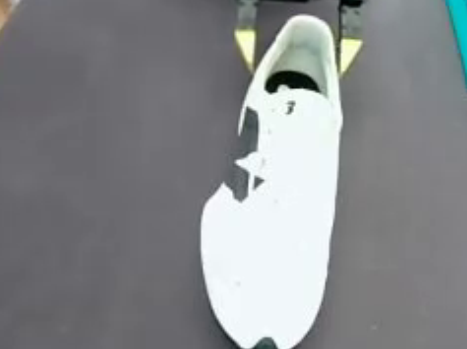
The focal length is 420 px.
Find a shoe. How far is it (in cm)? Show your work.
Position in the image: (268, 215)
Endpoints: (226, 179), (335, 192)
Apparent size = sqrt((335 - 226)**2 + (192 - 179)**2) = 110 px
Physical size ~ 8.9 cm
Distance from the camera = focal length * physical size / apparent size = 420 * 8.9 / 110 = 34.0 cm
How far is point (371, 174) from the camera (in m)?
0.426
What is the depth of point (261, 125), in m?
0.327
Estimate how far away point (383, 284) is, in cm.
38.3
